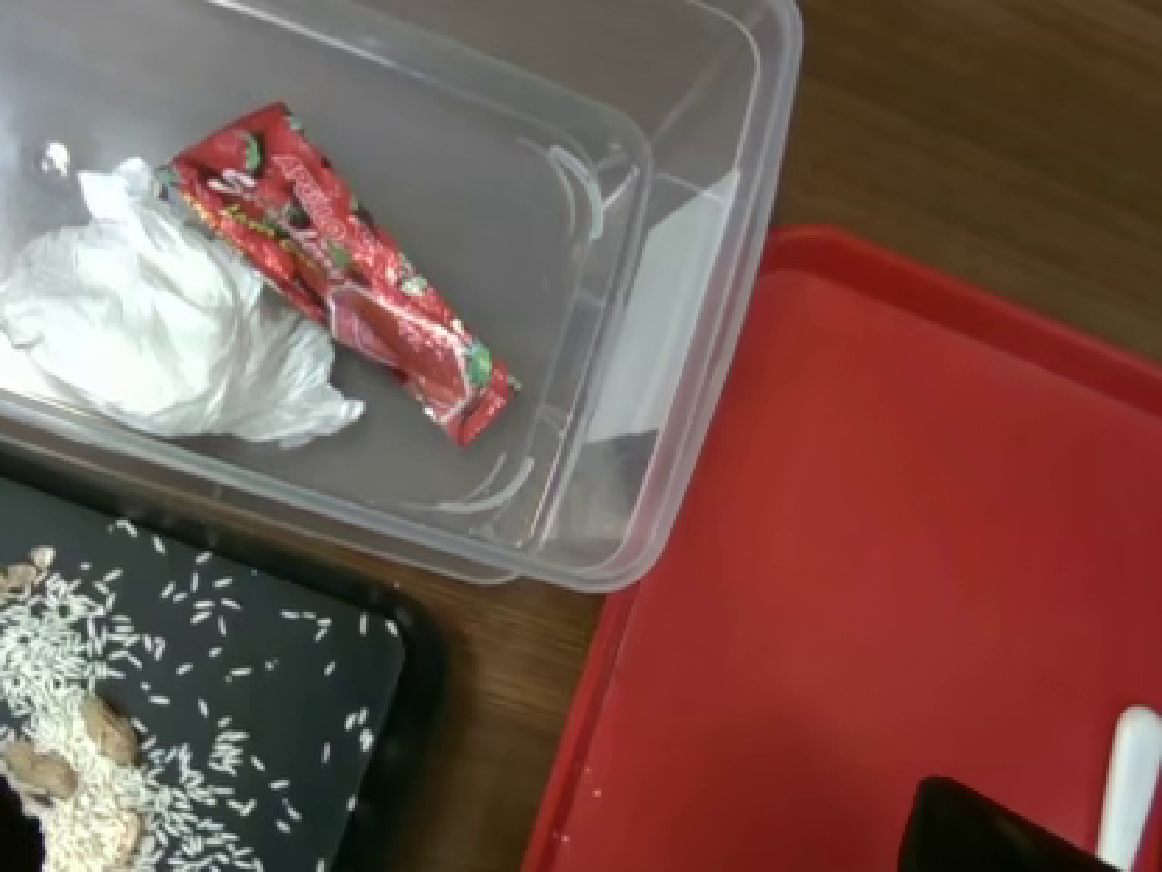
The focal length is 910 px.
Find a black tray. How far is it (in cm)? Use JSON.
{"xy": [275, 730], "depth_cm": 31.6}
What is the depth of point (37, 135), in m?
0.32
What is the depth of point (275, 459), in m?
0.32
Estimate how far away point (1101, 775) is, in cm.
36.8
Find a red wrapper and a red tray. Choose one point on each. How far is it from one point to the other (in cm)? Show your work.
Red wrapper: at (358, 266), depth ≈ 31.8 cm
Red tray: at (889, 616), depth ≈ 35.8 cm
Offset in the image plane ≈ 24.2 cm
Depth offset = 35.8 − 31.8 = 4.0 cm
Distance = √(offset in the image plane² + depth offset²) = √(24.2² + 4.0²) = 24.5 cm
